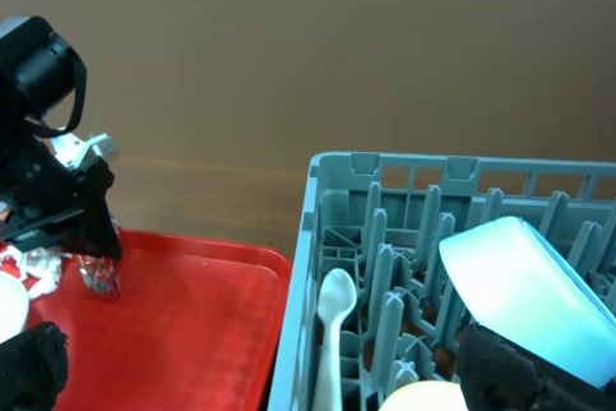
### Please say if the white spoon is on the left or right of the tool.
right

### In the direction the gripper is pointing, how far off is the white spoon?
196mm

